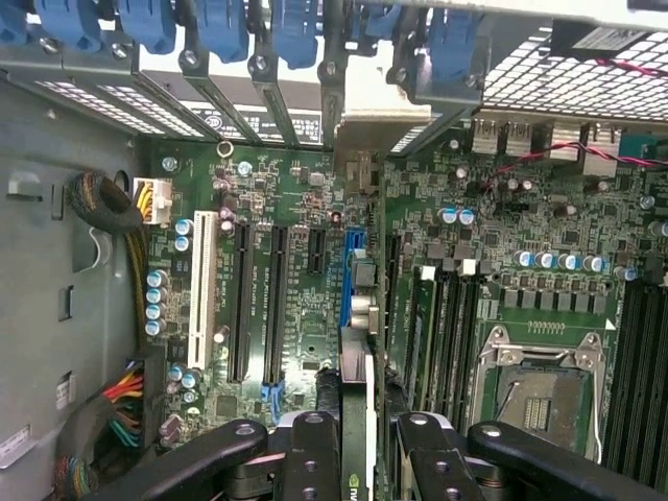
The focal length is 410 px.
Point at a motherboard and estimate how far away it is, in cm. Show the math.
Position in the image: (508, 263)
Opposite edges: (153, 282), (623, 298)
Size in pixels = √((623 − 153)² + (298 − 282)²) = 470 px
Real size ≈ 26.8 cm
Distance = focal length × real size / size in pixels = 410 × 26.8 / 470 = 23.4 cm
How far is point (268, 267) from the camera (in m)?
0.232
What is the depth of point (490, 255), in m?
0.233
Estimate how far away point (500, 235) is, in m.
0.233
